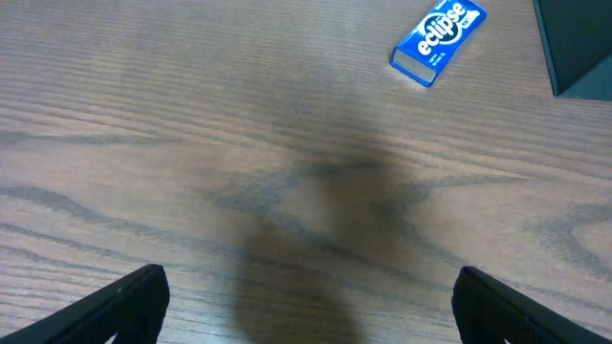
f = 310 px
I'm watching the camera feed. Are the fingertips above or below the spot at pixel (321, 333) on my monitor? above
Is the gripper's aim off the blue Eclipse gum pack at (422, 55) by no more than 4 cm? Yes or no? no
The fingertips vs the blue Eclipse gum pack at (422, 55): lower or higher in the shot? lower
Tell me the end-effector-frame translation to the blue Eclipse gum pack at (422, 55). right by 8.3 cm, up by 5.0 cm, forward by 17.1 cm
